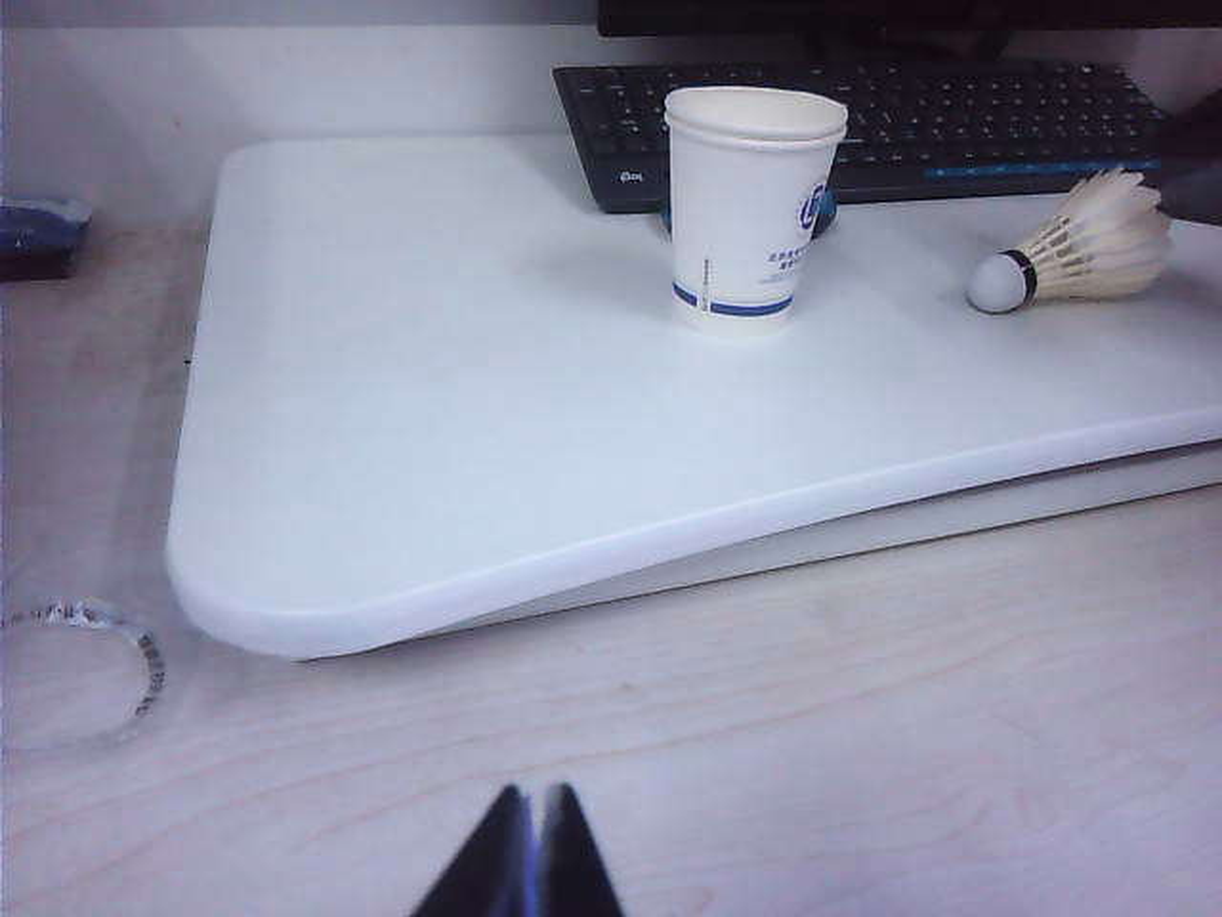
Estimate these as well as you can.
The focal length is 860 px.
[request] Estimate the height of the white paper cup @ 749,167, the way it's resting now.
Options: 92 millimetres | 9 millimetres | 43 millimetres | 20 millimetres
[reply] 92 millimetres
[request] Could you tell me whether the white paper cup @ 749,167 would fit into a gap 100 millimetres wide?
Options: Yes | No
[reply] Yes
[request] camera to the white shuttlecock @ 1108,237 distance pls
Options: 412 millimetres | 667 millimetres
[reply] 412 millimetres
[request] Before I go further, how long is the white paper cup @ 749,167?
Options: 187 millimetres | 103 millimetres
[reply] 103 millimetres
